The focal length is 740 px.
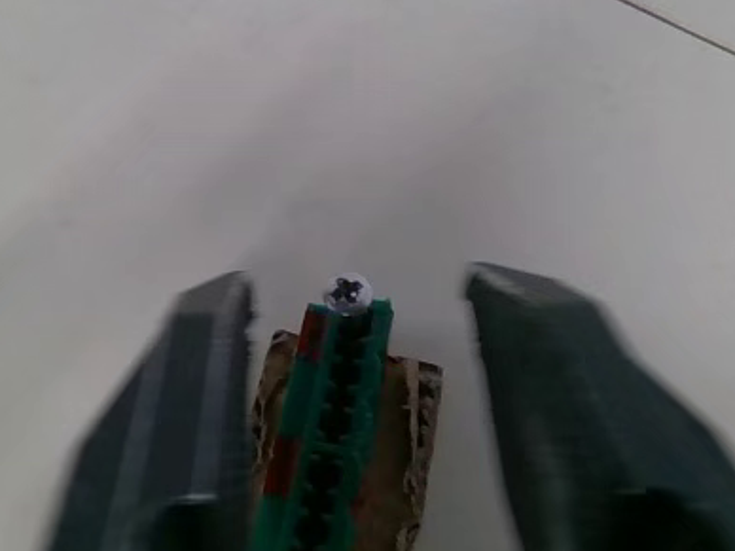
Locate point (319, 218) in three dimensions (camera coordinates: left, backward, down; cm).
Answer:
(0.8, -12.7, -1.0)

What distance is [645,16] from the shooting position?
150 millimetres

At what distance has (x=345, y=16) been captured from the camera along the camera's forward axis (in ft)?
0.490

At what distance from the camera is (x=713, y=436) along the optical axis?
71 mm

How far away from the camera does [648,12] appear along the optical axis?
0.152m

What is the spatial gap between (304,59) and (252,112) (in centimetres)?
1.6

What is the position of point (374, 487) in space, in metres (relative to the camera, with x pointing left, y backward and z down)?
(-0.001, -0.104, 0.029)

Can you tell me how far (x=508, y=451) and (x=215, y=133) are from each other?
0.079m

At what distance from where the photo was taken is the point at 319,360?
4.12 inches

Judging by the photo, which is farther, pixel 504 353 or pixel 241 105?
pixel 241 105

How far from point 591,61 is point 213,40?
0.073 m

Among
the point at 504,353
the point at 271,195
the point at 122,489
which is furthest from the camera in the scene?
the point at 271,195

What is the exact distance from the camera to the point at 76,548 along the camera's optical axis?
0.059 m

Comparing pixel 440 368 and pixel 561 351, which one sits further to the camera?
pixel 440 368

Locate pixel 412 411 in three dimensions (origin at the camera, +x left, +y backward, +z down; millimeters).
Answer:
(-6, -108, 19)

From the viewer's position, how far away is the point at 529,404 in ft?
0.273

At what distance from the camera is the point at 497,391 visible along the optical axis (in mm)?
95

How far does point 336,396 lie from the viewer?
0.339 feet

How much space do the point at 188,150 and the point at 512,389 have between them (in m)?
0.075

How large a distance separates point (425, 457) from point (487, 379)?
0.054 feet

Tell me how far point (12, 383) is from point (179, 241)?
36 mm

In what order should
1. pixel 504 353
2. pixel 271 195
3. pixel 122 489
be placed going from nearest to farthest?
pixel 122 489, pixel 504 353, pixel 271 195

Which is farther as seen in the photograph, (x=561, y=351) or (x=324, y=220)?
(x=324, y=220)
